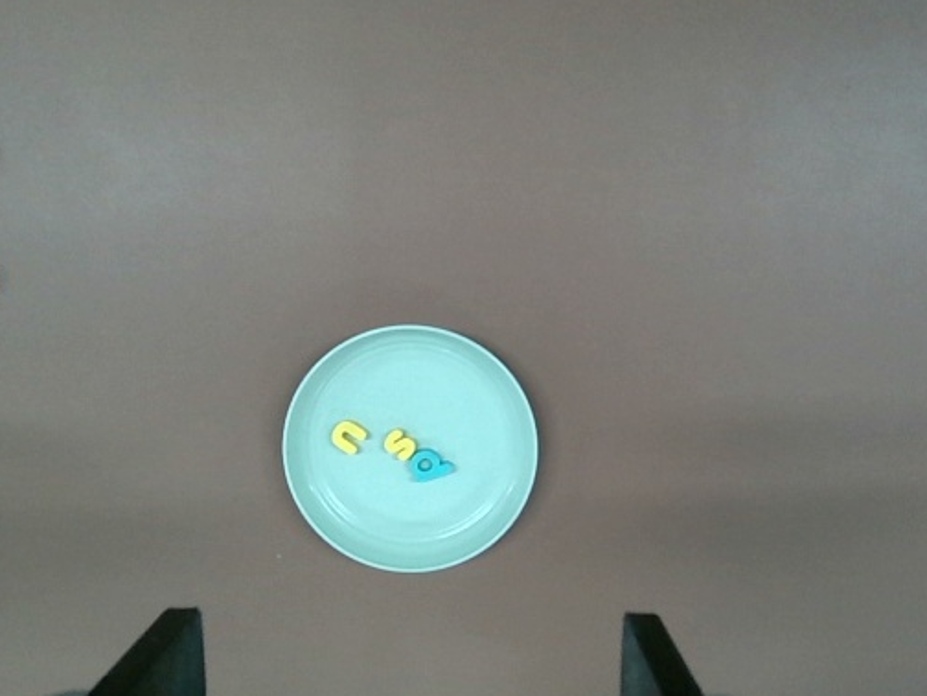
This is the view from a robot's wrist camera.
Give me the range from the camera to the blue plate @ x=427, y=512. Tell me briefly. The blue plate @ x=427, y=512 sits 58.3 centimeters from the camera.
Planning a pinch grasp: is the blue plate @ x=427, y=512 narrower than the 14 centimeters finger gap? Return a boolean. False
